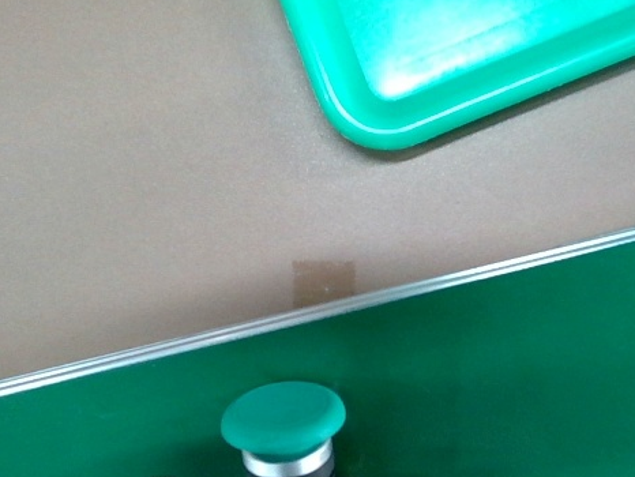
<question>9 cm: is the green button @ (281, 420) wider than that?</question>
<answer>No.</answer>
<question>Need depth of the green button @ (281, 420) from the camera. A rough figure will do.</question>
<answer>About 17 cm from the camera.</answer>
